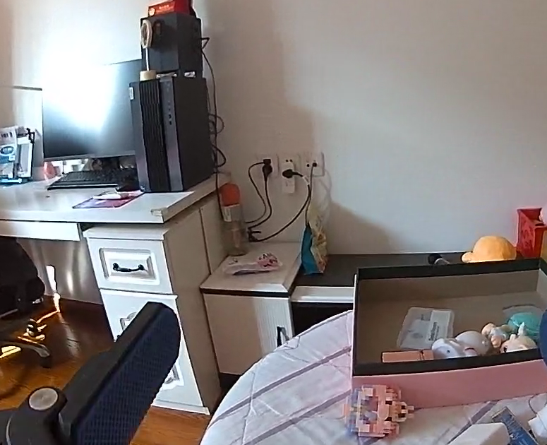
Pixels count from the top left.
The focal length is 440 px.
(1) Estimate depth: the pink box at x=452, y=383. I need it in meters. No need to be exact.
Solution: 0.4 m.
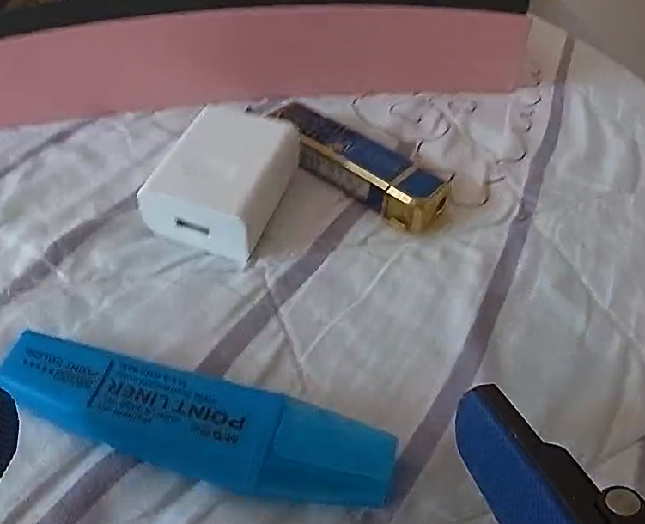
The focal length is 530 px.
(2) Estimate depth: the blue-and-gold rectangular case at x=366, y=166. I need it in meters. No need to be exact.
Solution: 0.2 m.
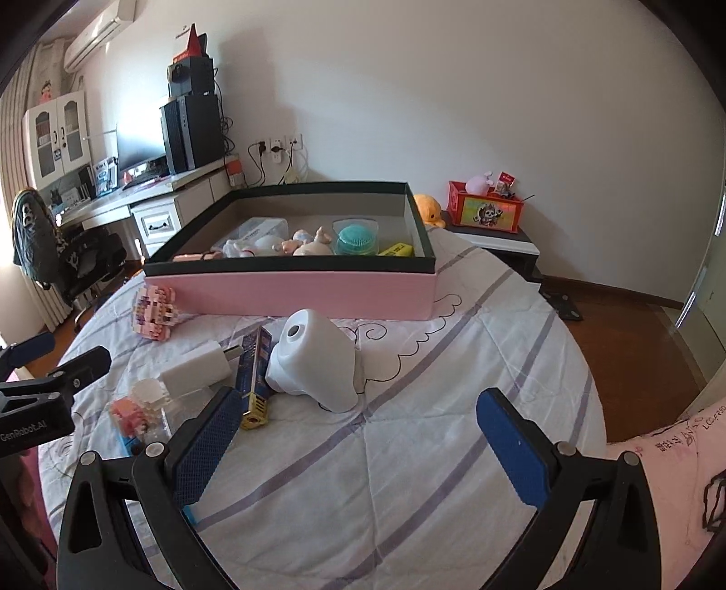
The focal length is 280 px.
(3) Estimate depth: the teal round brush at x=356, y=238.
(1) 0.3 m (2) 0.2 m
Solution: (1)
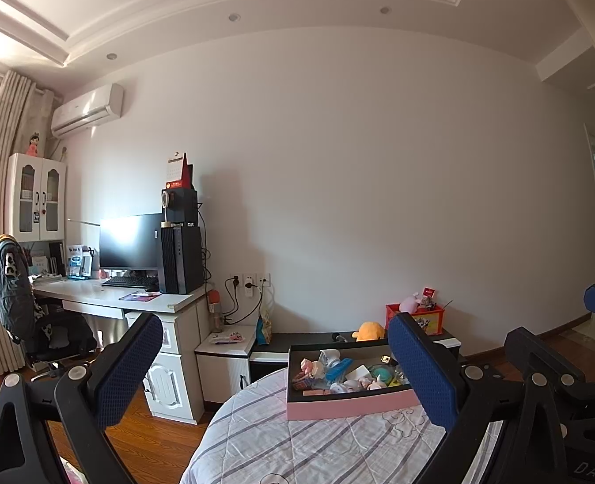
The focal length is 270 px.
(4) Estimate depth: point x=485, y=350.
(1) 1.6 m (2) 1.0 m
Solution: (1)
